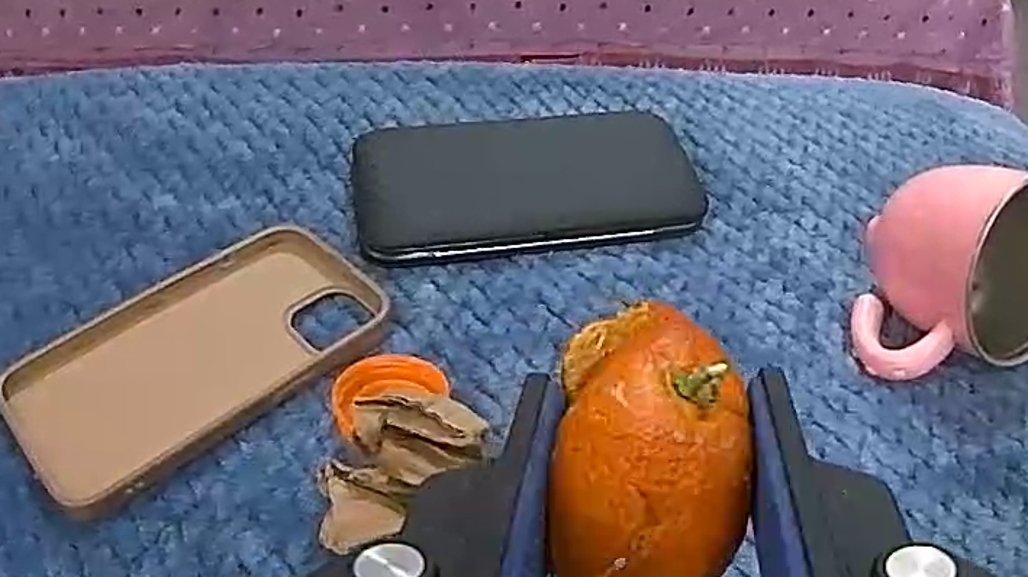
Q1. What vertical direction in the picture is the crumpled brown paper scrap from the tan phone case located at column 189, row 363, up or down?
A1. Down.

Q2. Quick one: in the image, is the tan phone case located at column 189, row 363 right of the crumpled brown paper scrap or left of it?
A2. Left.

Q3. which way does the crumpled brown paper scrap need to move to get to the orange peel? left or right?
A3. Right.

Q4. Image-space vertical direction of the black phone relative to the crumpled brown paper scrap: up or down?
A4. Up.

